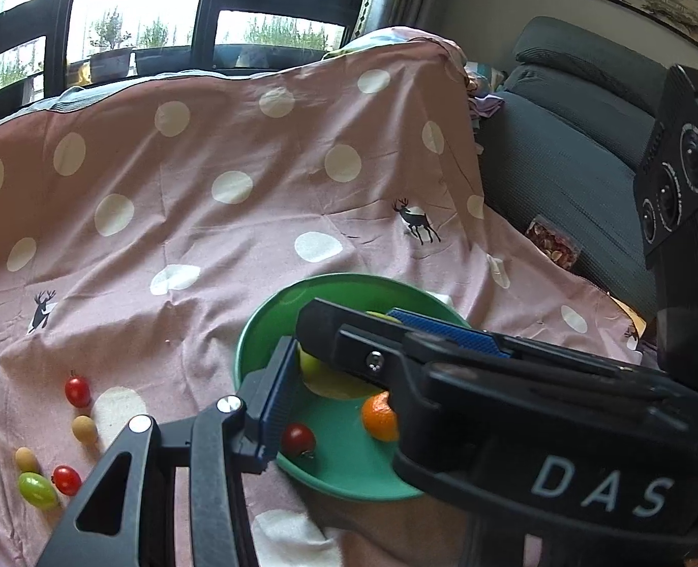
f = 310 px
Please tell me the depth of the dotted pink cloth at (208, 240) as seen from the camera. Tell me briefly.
Roughly 0.399 metres.

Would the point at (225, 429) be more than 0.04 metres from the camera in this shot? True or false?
True.

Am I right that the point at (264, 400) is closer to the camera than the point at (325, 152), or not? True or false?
True.

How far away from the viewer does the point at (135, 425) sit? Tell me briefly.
I'd say 0.066 metres.

